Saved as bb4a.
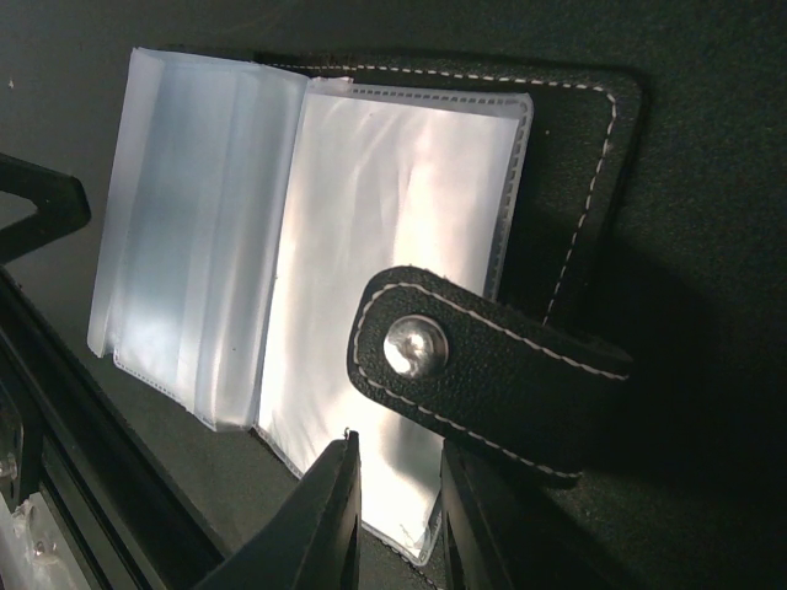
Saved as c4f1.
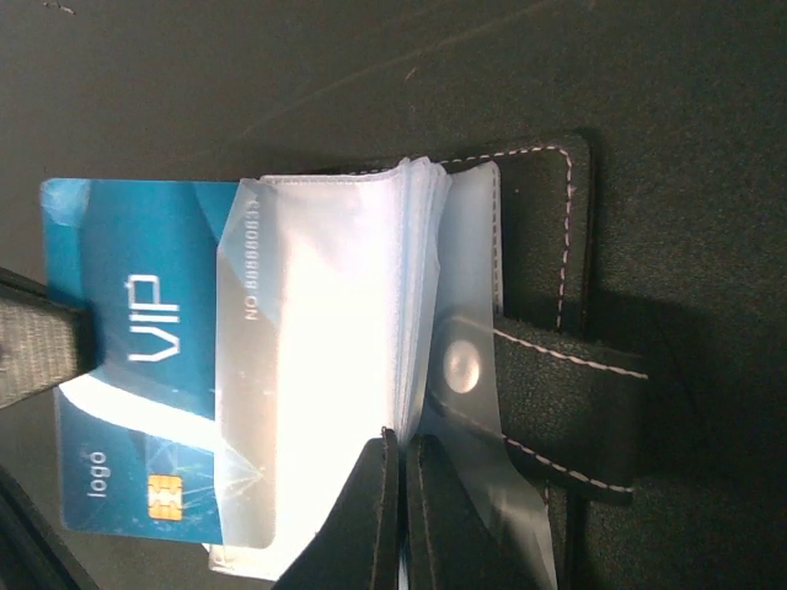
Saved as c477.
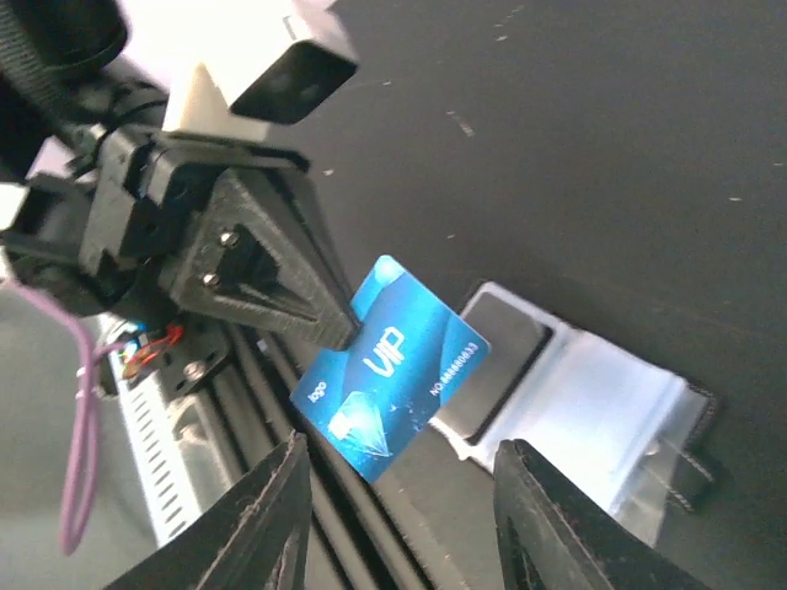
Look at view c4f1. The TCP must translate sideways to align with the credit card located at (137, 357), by 6 centimeters to the left.
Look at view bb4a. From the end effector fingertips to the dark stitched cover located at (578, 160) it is 7 centimeters.
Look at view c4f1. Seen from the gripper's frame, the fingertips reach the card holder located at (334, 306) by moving 1 centimeter to the left, 3 centimeters up and 2 centimeters forward.
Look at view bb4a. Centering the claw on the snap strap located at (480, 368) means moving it 1 centimeter to the right and 3 centimeters up.
